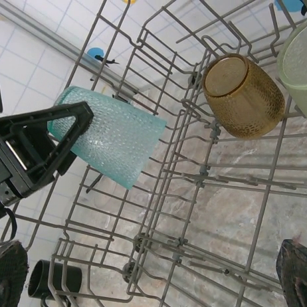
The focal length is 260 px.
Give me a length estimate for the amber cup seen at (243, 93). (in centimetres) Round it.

10 cm end to end.

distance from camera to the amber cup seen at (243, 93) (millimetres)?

Around 246 mm.

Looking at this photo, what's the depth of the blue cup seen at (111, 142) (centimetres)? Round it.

Around 23 cm.

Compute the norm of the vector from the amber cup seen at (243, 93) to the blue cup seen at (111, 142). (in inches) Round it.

Around 5 in, point to point.

